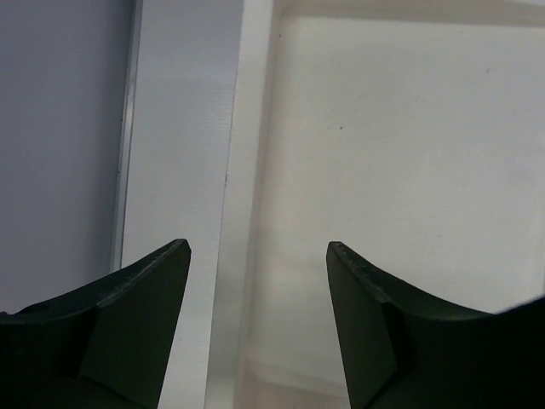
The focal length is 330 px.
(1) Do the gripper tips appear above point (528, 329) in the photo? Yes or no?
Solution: Yes
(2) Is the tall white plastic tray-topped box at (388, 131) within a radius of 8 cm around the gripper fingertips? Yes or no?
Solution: No
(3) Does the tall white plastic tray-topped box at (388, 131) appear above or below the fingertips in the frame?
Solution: Above
